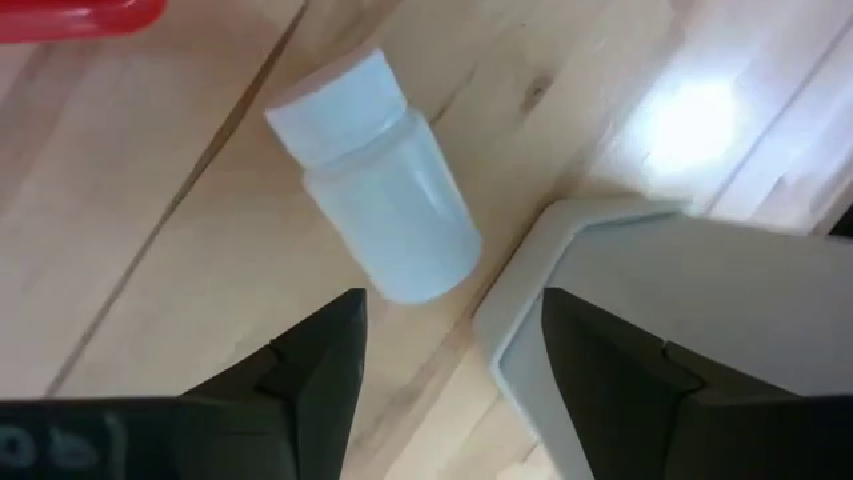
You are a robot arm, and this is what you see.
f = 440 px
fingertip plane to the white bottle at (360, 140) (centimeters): 2
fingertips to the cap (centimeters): 6
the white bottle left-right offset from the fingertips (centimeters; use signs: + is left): 3
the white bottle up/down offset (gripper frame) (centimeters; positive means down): -4
